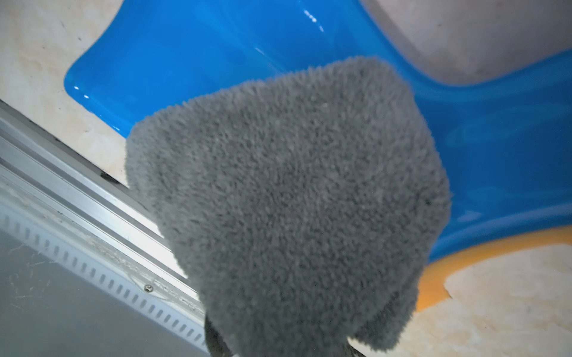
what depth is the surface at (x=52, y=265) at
The surface at (x=52, y=265) sits 24.4 centimetres from the camera.
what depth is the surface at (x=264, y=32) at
The surface at (x=264, y=32) sits 13.1 centimetres from the camera.
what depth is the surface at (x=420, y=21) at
The surface at (x=420, y=21) sits 12.3 centimetres from the camera.
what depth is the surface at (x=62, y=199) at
The surface at (x=62, y=199) sits 20.7 centimetres from the camera.
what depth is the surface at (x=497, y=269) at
The surface at (x=497, y=269) sits 17.9 centimetres from the camera.
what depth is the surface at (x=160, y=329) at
The surface at (x=160, y=329) sits 26.4 centimetres from the camera.
